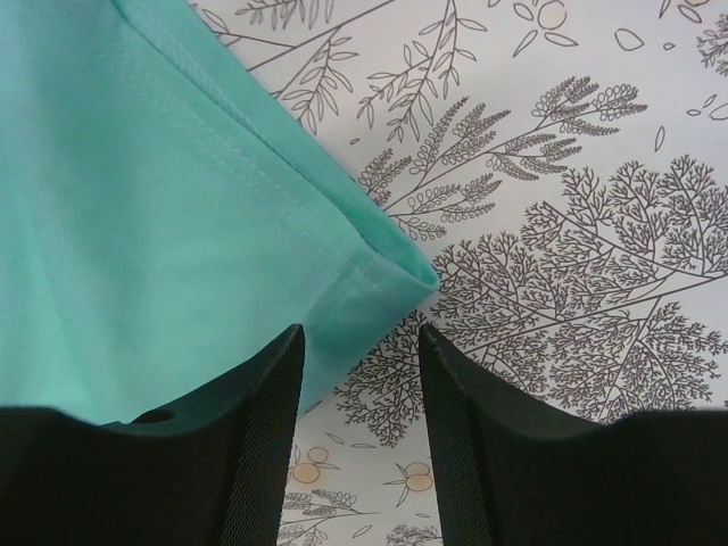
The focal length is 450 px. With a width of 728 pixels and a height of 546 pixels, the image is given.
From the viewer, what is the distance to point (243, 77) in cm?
14.1

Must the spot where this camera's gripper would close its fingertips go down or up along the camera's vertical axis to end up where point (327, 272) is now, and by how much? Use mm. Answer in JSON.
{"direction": "up", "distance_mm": 21}

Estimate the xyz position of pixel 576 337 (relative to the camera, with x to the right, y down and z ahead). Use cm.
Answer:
(7.7, 2.1, 16.2)

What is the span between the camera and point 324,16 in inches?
5.30

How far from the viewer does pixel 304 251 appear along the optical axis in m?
0.153

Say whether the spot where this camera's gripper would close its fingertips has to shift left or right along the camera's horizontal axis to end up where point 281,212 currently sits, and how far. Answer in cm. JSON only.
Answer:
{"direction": "left", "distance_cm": 2.6}

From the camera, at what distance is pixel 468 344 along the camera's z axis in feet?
0.541

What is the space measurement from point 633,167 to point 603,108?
0.022m

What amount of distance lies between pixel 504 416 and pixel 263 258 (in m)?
0.105

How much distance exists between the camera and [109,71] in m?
0.141

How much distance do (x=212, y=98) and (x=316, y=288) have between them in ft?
0.230

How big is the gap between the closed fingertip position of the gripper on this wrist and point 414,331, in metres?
0.025

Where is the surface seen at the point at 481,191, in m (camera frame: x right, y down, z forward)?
(0.039, -0.029, 0.148)

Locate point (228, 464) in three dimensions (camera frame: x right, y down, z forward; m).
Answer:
(-0.021, 0.028, 0.067)

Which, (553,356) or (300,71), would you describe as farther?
(553,356)

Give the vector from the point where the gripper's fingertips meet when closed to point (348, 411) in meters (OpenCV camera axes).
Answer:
(-0.005, 0.033, 0.027)

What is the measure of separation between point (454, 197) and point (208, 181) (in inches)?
3.25

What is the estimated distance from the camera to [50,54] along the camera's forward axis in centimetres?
13.9

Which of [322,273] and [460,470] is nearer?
[460,470]

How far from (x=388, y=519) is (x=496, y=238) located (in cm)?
12.9

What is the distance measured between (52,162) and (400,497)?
182mm

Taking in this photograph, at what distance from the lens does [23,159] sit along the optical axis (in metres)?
0.148

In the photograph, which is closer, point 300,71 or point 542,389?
point 300,71

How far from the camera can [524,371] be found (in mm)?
167

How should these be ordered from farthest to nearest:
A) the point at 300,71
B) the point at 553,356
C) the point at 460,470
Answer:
the point at 553,356, the point at 300,71, the point at 460,470

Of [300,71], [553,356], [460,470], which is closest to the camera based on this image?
[460,470]

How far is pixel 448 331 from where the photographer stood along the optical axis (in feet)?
0.537
